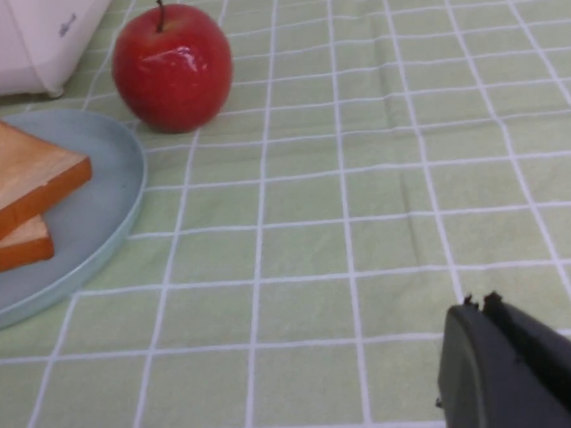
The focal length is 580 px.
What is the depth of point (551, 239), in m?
0.282
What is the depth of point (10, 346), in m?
0.288
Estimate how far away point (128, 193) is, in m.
0.351
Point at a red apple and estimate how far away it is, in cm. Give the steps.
Position in the image: (172, 69)
Endpoints: (136, 17), (212, 119)
Size in pixels = √((212 - 136)² + (119 - 17)²) = 127 px
Real size ≈ 7.9 cm
Distance from the camera = focal length × real size / size in pixels = 580 × 7.9 / 127 = 36.1 cm
